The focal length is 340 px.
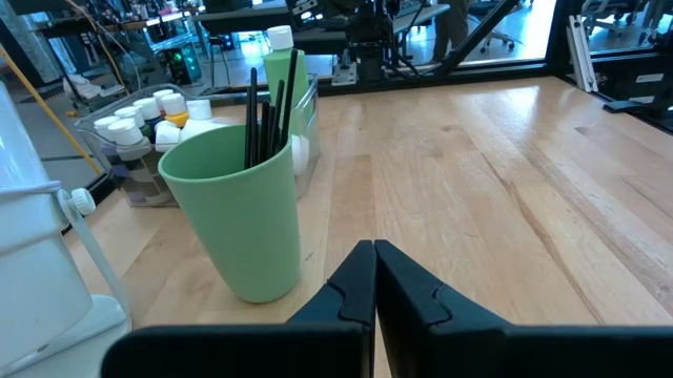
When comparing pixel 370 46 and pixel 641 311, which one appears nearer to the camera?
pixel 641 311

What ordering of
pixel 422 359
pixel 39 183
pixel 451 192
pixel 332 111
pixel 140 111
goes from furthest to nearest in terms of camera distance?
pixel 332 111
pixel 140 111
pixel 451 192
pixel 39 183
pixel 422 359

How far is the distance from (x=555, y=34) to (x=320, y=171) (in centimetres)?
54.4

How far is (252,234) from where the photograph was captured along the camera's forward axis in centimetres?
23.0

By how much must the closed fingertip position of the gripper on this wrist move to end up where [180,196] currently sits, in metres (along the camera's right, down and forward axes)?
(-0.109, -0.016, 0.101)

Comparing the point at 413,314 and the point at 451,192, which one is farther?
the point at 451,192

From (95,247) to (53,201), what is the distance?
46 mm

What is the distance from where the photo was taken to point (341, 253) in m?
0.311

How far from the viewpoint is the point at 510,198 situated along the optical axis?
351 mm

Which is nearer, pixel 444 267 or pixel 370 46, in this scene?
pixel 444 267

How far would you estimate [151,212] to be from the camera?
0.409m

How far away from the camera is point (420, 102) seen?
0.624 meters

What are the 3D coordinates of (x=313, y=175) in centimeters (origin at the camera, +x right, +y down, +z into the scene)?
(-3.3, -2.1, 44.3)

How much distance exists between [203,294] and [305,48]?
38.55 inches

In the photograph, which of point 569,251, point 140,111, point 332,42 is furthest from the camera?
point 332,42

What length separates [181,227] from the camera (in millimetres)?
376

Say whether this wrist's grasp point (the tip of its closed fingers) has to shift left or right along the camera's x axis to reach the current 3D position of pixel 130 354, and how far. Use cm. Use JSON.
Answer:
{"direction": "left", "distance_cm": 3.2}

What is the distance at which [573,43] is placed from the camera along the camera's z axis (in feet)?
1.986

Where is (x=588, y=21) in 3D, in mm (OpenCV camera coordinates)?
(476, -327, 643)

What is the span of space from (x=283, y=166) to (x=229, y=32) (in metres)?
1.232

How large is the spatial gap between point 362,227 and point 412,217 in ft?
0.171

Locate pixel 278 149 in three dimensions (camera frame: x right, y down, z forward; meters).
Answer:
(-0.044, -0.031, 0.244)

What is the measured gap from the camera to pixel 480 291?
0.846 ft

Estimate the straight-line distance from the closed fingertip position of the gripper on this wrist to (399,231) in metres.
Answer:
0.224

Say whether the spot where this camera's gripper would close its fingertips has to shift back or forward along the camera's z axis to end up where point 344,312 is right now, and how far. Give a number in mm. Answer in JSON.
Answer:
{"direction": "back", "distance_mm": 48}

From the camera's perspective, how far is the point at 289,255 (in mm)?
263

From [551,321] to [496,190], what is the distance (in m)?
0.166
